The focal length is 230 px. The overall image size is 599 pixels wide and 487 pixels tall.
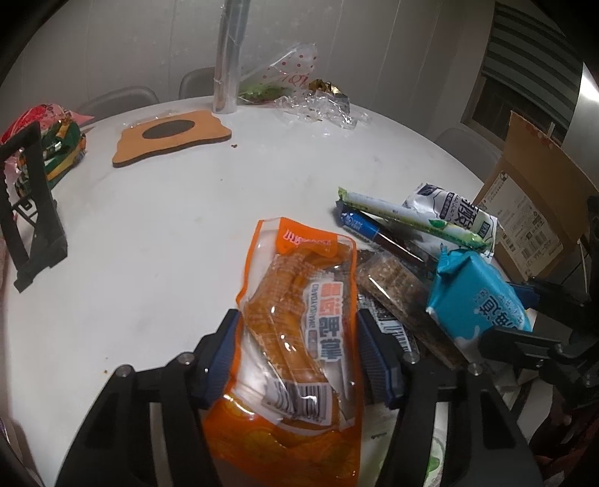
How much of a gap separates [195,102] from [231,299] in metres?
0.57

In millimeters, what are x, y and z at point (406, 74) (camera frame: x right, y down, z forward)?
(745, -1244, 1108)

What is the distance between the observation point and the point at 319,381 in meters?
0.10

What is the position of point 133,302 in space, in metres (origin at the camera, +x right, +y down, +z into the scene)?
(-0.111, 0.033, 0.122)

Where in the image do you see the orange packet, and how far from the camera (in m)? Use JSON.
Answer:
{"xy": [300, 322], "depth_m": 0.125}

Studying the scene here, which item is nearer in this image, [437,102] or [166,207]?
[166,207]

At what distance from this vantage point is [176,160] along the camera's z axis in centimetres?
24.3

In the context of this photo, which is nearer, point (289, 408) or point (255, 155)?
point (289, 408)

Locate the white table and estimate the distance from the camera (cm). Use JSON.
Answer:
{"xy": [157, 210], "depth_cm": 18.2}

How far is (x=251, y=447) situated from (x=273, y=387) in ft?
0.12

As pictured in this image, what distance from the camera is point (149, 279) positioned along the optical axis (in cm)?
13.6

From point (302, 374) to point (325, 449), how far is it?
0.04m

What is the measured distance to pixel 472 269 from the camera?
0.297ft

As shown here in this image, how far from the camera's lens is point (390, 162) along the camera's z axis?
1.128 feet

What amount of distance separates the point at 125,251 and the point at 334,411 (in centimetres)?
18.4

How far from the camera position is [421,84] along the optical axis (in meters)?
1.21

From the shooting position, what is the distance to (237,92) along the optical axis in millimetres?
381

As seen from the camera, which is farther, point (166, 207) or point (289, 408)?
point (166, 207)

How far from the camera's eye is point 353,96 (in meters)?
1.14
